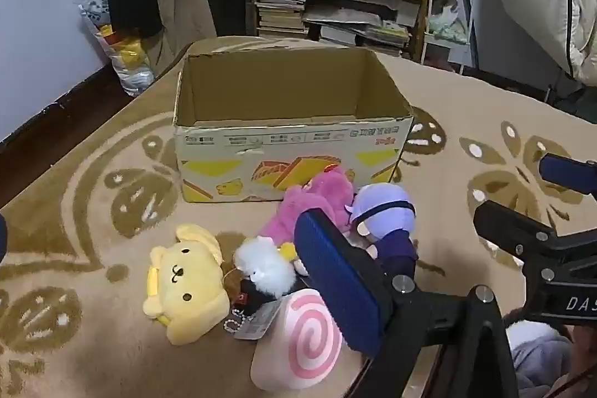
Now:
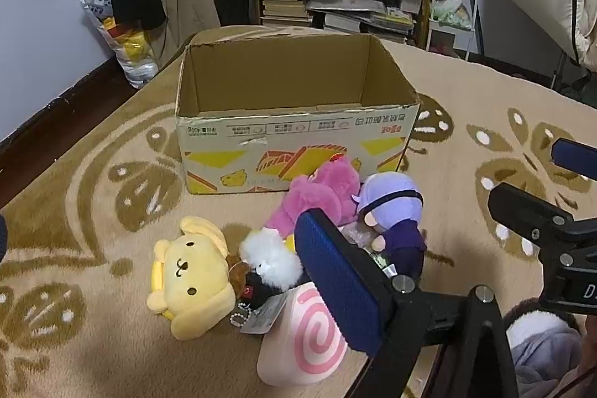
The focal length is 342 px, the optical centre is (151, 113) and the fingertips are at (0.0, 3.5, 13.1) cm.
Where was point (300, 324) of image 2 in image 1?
[294, 330]
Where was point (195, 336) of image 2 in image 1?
[190, 341]
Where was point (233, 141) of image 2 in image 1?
[230, 150]
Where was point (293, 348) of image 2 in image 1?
[286, 353]
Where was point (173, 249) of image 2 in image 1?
[169, 255]
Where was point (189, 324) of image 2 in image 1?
[185, 329]
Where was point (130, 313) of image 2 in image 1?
[125, 318]
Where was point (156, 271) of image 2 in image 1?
[151, 276]
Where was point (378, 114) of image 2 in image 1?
[372, 126]
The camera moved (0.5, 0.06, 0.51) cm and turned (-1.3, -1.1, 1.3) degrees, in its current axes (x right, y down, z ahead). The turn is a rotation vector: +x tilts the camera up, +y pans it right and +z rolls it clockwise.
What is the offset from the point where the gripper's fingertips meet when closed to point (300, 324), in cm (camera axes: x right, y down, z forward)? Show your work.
In image 1: (294, 330)
Lens distortion: too large to triangulate
Depth ≈ 18.3 cm
Right of the camera ≈ 10.2 cm
Down from the camera ≈ 14.4 cm
From the fingertips = (right, down, depth) - fingertips = (10.2, 14.4, 18.3) - (0.0, 3.5, 13.1) = (10.2, 10.9, 5.2) cm
Is that point where the fingertips would close? no
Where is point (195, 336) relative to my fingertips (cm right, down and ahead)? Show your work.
In image 1: (190, 341)
Lens distortion: too large to triangulate
Depth ≈ 21.4 cm
Right of the camera ≈ 3.3 cm
Down from the camera ≈ 16.7 cm
From the fingertips = (right, down, depth) - fingertips = (3.3, 16.7, 21.4) - (0.0, 3.5, 13.1) = (3.3, 13.2, 8.3) cm
Is that point where the fingertips would close? no
